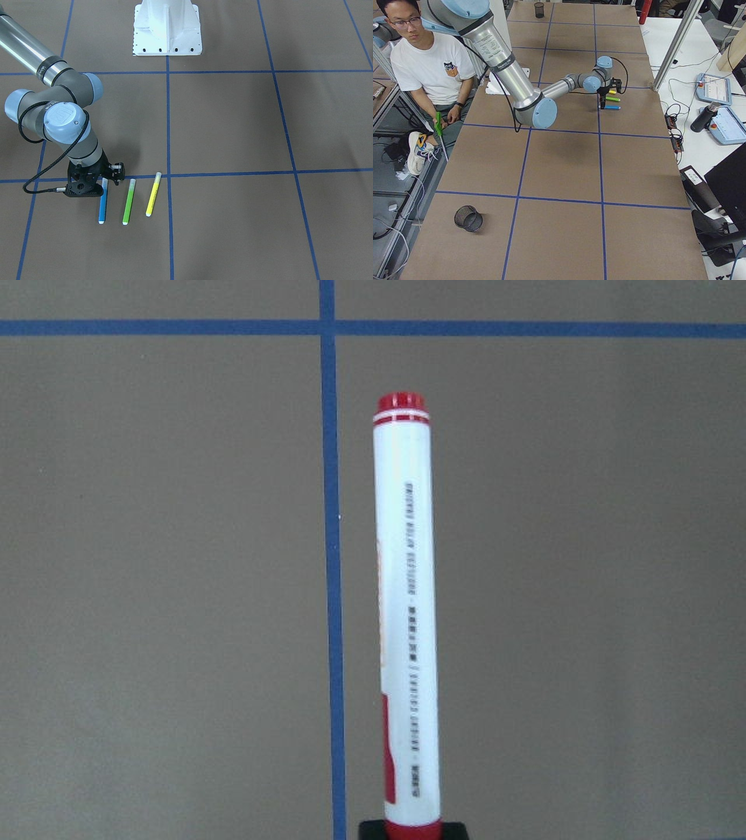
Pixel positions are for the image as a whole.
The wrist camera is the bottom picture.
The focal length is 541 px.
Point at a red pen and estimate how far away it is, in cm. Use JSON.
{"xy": [406, 618], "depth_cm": 12.7}
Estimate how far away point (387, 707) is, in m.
0.13
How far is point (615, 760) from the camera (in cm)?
41.4
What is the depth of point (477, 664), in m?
0.40
